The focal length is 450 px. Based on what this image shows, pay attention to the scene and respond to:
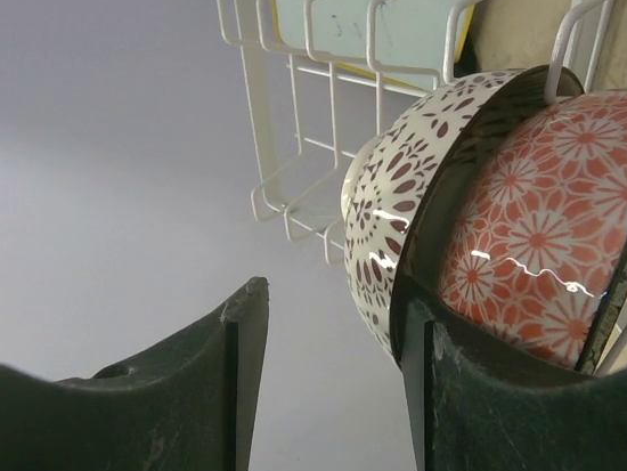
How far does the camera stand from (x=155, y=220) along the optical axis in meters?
0.554

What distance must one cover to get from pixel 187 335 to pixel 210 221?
1.540ft

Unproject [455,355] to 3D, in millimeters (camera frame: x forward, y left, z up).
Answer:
(81, -26, -22)

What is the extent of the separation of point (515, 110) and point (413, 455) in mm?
555

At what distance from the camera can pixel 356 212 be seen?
13.5 cm

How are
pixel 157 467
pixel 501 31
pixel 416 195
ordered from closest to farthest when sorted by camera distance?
pixel 157 467 < pixel 416 195 < pixel 501 31

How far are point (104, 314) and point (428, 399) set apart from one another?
0.549 meters

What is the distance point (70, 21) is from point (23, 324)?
0.372m

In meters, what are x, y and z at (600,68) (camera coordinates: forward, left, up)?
(0.245, -0.163, 0.095)

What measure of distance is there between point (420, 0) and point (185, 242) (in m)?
0.371

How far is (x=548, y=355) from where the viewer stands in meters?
0.088

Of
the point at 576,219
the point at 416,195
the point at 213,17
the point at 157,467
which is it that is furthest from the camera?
the point at 213,17

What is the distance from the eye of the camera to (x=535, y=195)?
0.096 meters

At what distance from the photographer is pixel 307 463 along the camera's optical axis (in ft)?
1.881

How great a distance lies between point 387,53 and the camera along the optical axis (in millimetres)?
469

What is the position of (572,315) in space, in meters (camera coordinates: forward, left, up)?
(0.084, -0.051, -0.016)

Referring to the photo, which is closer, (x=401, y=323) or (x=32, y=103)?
(x=401, y=323)

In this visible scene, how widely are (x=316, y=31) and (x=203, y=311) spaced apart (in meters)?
0.355

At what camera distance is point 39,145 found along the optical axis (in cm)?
55.1

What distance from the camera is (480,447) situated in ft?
0.210

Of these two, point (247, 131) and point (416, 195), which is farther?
point (247, 131)

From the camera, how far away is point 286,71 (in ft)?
1.761
